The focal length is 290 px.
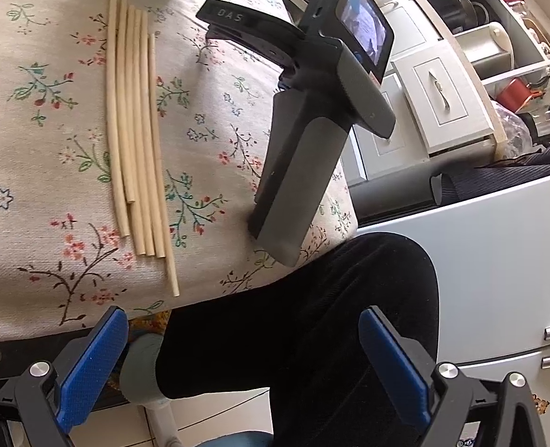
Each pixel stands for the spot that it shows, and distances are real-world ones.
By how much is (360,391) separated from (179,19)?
0.361 meters

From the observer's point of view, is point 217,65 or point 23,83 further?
point 217,65

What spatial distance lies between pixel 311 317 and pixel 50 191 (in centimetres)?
22.6

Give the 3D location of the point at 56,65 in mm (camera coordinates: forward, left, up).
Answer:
(110, 121, 93)

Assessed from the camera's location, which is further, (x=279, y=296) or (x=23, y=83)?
(x=279, y=296)

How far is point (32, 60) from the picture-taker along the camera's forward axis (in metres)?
0.096

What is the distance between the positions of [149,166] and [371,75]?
0.174 m

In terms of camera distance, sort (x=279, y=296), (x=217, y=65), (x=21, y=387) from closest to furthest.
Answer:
1. (x=21, y=387)
2. (x=217, y=65)
3. (x=279, y=296)

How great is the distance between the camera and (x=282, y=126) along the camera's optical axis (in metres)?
0.193

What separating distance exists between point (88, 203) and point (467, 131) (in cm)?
85.0

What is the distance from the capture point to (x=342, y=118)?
17.3 centimetres

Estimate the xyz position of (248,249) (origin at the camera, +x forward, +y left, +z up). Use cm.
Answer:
(19.9, 1.8, -1.8)

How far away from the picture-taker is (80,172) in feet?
0.380

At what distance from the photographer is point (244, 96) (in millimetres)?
249

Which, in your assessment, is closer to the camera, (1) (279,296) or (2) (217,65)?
(2) (217,65)

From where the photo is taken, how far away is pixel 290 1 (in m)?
0.949

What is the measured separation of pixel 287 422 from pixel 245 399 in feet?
1.824

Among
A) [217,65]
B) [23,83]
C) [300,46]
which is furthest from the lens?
[217,65]

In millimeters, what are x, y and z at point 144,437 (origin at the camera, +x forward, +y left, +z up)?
(440, 262, -461)

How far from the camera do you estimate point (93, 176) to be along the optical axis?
0.398ft

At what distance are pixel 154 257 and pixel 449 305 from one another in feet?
2.256

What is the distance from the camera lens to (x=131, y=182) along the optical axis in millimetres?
132

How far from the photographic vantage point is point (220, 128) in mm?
210
